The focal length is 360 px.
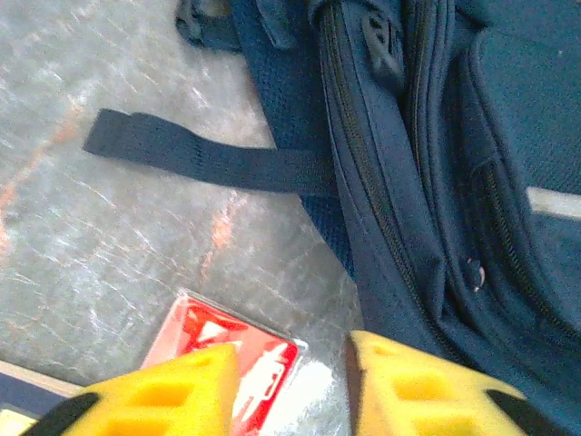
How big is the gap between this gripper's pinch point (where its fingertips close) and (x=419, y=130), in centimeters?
10.9

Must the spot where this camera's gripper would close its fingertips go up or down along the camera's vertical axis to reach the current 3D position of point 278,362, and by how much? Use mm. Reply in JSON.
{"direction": "down", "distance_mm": 52}

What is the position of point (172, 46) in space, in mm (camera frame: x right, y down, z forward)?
(-65, -99, 204)

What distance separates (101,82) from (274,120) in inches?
3.86

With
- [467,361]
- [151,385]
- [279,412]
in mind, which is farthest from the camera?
[279,412]

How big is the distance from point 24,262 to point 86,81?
10.2cm

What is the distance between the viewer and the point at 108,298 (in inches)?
7.65

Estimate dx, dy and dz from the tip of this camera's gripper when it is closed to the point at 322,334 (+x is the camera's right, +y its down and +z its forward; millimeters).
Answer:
(22, 39, 133)

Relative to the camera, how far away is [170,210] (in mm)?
203

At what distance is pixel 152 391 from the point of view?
7.2 cm

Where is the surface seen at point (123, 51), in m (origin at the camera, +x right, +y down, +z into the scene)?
(-0.091, -0.093, 0.197)

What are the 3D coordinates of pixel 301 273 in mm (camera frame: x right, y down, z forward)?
(10, 34, 223)

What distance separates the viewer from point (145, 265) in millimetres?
200

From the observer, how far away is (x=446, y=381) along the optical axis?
68 millimetres

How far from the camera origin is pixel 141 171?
0.654 feet

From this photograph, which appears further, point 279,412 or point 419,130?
point 279,412

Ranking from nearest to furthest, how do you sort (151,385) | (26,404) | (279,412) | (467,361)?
1. (151,385)
2. (467,361)
3. (26,404)
4. (279,412)

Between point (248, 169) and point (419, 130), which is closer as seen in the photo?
point (419, 130)

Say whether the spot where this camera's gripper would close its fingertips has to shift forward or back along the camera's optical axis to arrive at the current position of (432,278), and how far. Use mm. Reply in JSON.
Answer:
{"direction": "forward", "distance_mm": 54}

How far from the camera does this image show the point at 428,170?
154 mm

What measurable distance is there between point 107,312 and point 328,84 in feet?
0.540

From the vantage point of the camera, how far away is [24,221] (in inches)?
7.25

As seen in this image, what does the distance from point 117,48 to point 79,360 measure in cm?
17.2

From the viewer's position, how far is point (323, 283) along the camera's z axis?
0.227 metres

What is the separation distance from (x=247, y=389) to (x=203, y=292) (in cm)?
6.4

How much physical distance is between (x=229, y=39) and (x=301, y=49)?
43 mm

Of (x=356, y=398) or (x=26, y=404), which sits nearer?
(x=356, y=398)
